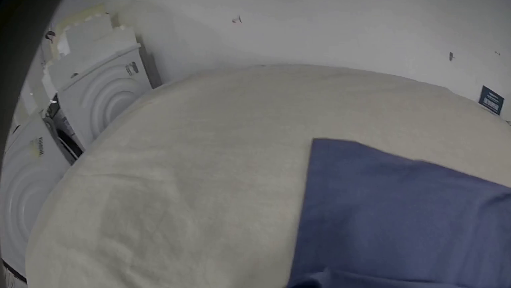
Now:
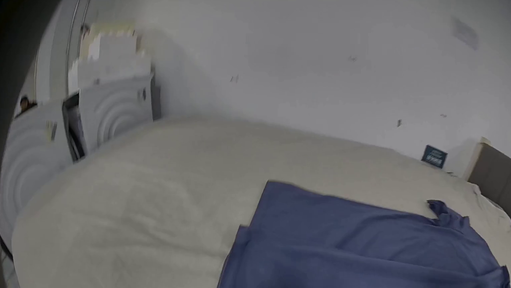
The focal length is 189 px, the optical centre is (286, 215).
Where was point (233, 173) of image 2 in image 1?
[250, 132]
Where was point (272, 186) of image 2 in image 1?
[324, 150]
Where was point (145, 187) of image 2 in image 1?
[121, 186]
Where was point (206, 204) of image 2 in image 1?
[205, 207]
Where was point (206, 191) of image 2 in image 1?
[205, 177]
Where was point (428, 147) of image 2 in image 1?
[484, 88]
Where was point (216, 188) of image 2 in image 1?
[222, 167]
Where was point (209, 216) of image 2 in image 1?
[211, 236]
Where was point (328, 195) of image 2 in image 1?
[419, 160]
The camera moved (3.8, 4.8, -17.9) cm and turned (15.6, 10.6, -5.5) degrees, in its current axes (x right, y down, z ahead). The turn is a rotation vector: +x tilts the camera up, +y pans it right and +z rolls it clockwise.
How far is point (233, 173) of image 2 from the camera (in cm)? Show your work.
In image 1: (250, 132)
Lens distortion: too large to triangulate
Depth by eye ≈ 43.6 cm
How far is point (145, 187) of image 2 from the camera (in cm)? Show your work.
In image 1: (121, 186)
Lens distortion: too large to triangulate
Depth by eye ≈ 35.1 cm
